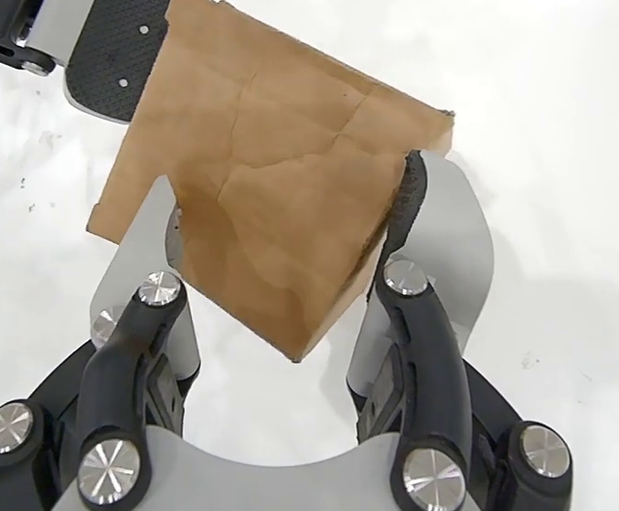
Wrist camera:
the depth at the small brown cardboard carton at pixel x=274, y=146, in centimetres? Roughly 11.3 centimetres
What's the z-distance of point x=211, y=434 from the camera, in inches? Roughly 8.7 inches
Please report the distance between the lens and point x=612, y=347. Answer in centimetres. Roughly 17.3 centimetres
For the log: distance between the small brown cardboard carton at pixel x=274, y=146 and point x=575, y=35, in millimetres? Roughly 160 millimetres
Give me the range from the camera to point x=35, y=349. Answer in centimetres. Roughly 26.2 centimetres
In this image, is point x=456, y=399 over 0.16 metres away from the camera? No
